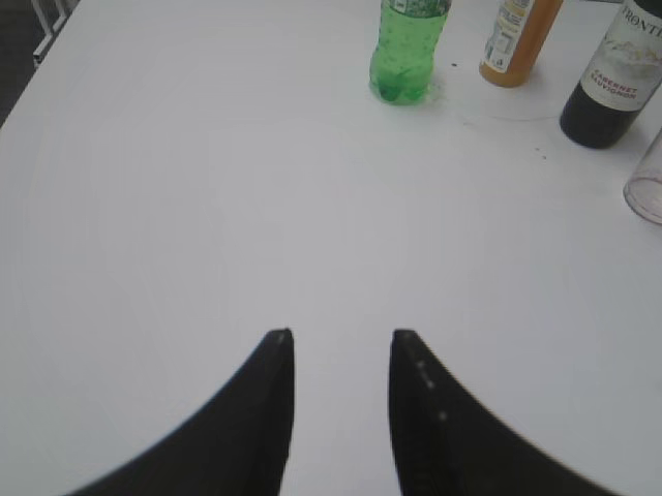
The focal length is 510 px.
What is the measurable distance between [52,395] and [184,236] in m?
0.13

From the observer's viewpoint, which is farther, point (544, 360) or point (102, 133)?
point (102, 133)

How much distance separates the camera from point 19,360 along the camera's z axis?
296mm

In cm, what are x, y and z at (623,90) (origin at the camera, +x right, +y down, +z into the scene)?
(22.3, -11.1, 39.4)

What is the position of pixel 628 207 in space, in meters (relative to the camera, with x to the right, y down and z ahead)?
(0.240, -0.022, 0.417)

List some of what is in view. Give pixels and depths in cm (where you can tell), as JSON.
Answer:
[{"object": "wine bottle", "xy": [615, 78], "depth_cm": 39.1}, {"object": "transparent cup", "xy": [647, 181]}]

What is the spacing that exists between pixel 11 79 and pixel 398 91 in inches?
62.92

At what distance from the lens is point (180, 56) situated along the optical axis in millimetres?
505

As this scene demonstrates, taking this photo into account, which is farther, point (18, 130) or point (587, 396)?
point (18, 130)

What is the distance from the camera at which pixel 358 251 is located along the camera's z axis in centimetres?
36.7

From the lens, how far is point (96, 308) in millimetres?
322

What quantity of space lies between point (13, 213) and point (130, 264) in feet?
0.32

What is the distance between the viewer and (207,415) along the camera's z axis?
0.08m

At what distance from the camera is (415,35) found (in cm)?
41.6

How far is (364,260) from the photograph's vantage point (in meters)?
0.36

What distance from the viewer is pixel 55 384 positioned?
0.29m

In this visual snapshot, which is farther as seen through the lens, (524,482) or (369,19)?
(369,19)

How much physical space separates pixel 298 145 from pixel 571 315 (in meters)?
0.25
